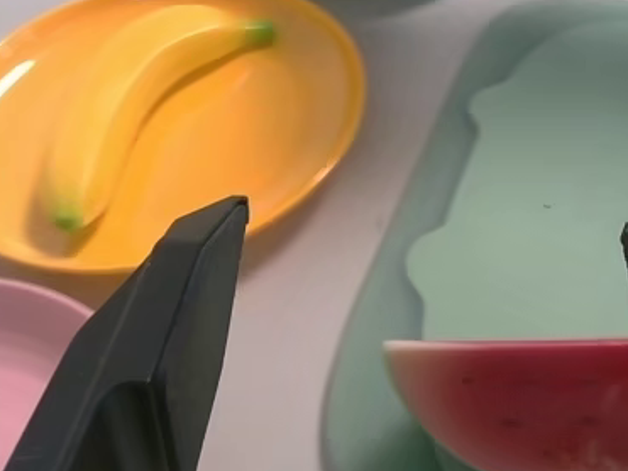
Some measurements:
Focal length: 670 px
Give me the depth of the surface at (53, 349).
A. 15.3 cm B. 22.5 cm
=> B.
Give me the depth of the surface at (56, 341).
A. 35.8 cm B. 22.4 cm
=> B.
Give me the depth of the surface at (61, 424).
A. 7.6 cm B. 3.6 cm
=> A.
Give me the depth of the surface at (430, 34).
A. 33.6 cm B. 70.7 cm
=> A.
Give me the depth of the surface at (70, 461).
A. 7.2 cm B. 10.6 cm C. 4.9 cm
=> A.
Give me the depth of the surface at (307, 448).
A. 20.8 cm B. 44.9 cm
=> A.
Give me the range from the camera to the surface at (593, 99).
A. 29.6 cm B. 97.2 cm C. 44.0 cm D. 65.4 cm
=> A.
